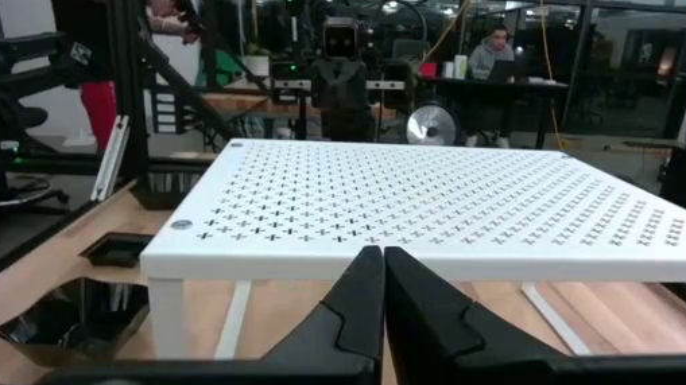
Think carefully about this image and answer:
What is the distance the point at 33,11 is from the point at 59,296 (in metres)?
3.46

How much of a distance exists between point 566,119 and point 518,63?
85.8cm

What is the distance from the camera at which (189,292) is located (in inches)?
17.09

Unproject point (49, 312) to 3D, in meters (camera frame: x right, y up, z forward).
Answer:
(-0.235, -0.097, 0.353)

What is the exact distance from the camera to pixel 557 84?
418.5 cm

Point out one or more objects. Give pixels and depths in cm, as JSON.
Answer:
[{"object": "board", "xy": [461, 205], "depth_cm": 27.0}]

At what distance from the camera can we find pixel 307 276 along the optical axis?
19.7cm

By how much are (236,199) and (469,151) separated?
241 mm

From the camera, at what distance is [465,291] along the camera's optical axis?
1.508 ft

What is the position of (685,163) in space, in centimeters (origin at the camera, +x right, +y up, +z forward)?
(239.8, 20.3, 300.5)

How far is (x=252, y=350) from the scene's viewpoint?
36.0 centimetres

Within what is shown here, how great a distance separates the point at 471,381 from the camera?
5.4 centimetres

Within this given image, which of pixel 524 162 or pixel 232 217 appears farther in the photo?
pixel 524 162

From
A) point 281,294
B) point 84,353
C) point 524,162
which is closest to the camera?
point 84,353

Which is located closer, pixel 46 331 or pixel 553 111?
pixel 46 331

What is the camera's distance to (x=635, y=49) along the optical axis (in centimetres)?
422.4

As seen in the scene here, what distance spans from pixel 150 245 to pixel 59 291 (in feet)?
0.76

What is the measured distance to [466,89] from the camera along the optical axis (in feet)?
13.88
